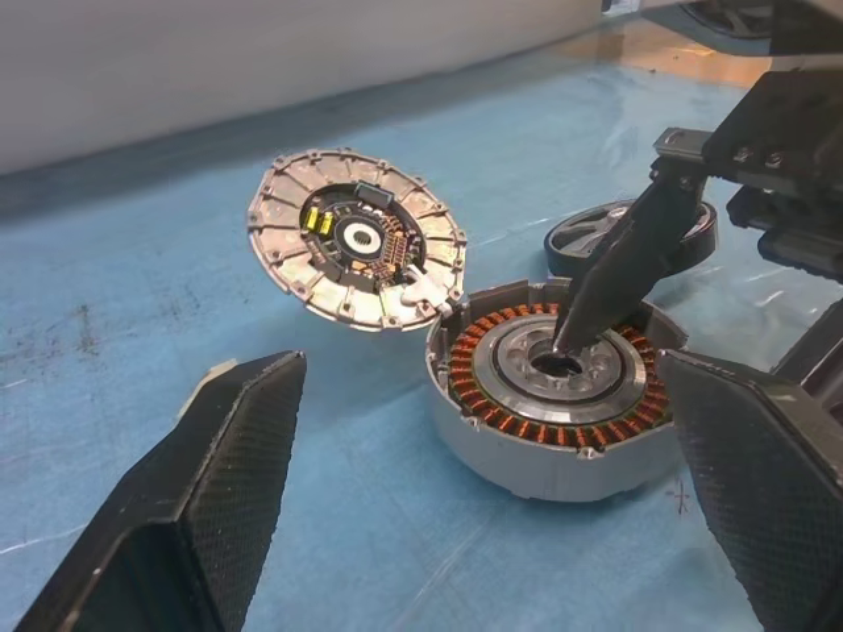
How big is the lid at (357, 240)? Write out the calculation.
Actual size ≈ 9.2 cm
Edges: (257, 192), (461, 291)
Apparent size = √((461 − 257)² + (291 − 192)²) = 227 px
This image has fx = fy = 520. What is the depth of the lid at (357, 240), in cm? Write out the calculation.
Distance = focal length × actual size ÷ apparent size = 520 × 9.2 ÷ 227 = 21.1 cm
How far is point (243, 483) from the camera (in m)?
0.073
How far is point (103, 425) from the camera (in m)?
0.224
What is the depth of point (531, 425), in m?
0.166
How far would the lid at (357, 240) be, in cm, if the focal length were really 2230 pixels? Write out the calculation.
Distance = focal length × actual size ÷ apparent size = 2230 × 9.2 ÷ 227 = 90.4 cm
